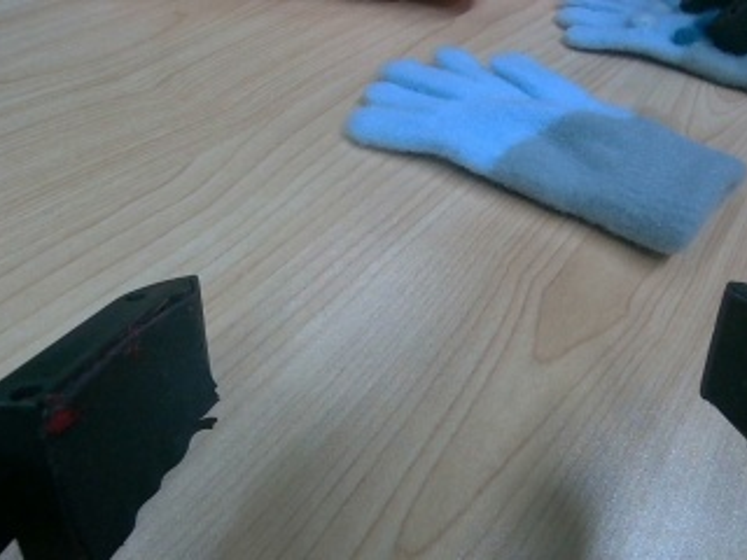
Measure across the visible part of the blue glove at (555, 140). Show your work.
Real span ≈ 12.9 cm
Opposite edges: (382, 78), (722, 201)
Span in the image = sqrt((722 - 382)^2 + (201 - 78)^2) = 362 px
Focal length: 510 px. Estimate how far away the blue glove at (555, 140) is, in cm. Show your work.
Distance from the camera = focal length * real span / span in the image = 510 * 12.9 / 362 = 18.2 cm
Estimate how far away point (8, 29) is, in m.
0.215
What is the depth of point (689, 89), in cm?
22.4
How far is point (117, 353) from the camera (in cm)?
6.5
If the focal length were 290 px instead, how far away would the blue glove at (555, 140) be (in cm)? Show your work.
Distance from the camera = focal length * real span / span in the image = 290 * 12.9 / 362 = 10.3 cm
